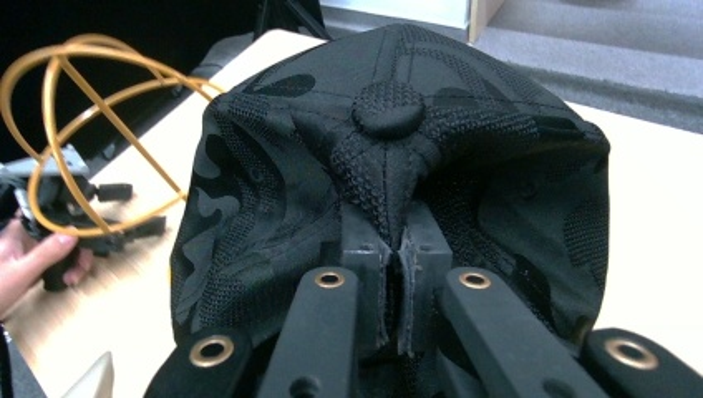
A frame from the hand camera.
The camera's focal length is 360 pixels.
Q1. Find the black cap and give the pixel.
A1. x=390, y=166

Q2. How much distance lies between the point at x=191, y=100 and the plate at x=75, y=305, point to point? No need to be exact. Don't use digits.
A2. plate not visible

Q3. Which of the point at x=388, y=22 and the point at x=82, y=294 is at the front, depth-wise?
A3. the point at x=82, y=294

